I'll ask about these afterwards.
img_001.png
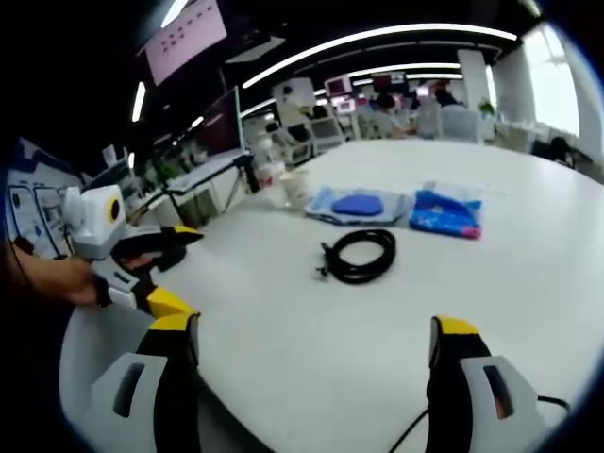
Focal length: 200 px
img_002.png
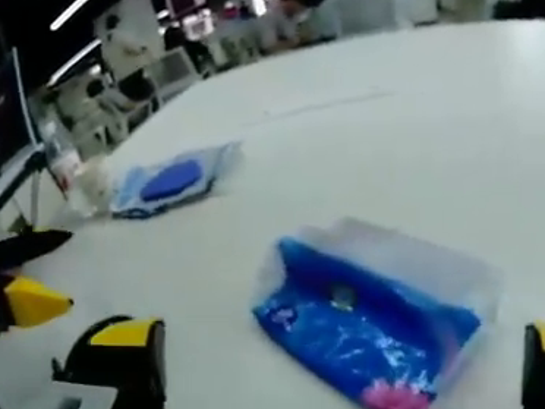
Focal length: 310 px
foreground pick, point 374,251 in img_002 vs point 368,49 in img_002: point 374,251 in img_002
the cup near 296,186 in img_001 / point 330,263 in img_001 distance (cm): 21.8
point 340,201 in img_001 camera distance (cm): 43.2
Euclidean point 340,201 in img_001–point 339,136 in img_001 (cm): 236.1
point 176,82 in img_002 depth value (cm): 253.9
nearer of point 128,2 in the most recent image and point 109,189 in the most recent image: point 109,189 in the most recent image
